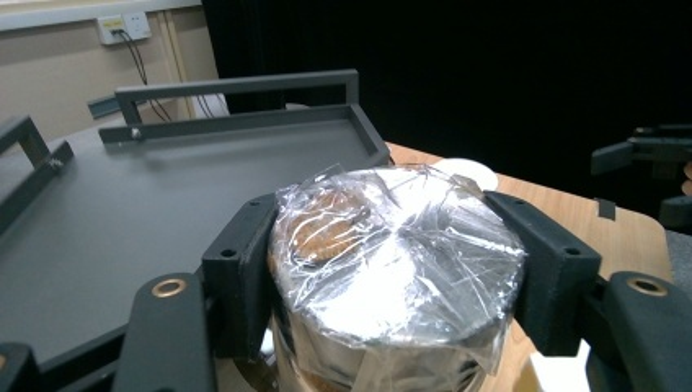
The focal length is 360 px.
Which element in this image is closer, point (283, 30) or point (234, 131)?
point (234, 131)

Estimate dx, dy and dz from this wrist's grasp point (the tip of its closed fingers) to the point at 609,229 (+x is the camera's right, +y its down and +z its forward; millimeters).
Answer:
(337, 36, 349)

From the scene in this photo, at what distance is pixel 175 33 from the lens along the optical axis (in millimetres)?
1420

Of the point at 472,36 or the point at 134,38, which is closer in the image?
the point at 472,36

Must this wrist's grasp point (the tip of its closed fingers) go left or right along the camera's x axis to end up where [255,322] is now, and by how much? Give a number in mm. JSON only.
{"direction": "left", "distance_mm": 29}

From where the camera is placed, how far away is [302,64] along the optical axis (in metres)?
1.435

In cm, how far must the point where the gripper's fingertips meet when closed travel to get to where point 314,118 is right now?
32.2

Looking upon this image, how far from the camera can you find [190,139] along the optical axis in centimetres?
38.4

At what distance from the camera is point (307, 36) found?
4.464ft

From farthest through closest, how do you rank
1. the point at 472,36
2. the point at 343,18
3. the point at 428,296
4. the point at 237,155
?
the point at 343,18
the point at 472,36
the point at 237,155
the point at 428,296

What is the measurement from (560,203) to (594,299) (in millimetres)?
515

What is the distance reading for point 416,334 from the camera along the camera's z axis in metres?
0.060

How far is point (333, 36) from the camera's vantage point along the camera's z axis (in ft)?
4.237

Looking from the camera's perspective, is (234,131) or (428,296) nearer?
(428,296)

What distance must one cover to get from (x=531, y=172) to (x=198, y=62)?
1.398 metres

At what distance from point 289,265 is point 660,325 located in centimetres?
6.4

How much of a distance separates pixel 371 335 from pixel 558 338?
0.043 meters

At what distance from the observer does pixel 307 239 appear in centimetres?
7.9

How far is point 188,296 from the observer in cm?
6.4

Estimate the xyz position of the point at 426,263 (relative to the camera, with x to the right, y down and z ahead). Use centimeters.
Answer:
(1.6, 1.3, 7.1)

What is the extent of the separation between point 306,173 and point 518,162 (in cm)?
94.6

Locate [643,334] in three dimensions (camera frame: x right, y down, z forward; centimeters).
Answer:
(4.5, 2.1, 5.3)

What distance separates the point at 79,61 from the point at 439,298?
5.255ft

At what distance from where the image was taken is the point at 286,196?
9.3cm

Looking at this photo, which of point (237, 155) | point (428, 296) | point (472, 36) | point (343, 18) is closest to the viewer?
point (428, 296)

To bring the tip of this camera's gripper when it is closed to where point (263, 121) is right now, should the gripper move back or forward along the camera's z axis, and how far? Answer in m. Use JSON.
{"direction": "forward", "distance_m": 0.293}

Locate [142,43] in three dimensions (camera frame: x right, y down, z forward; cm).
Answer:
(-77.6, -58.6, 134.3)
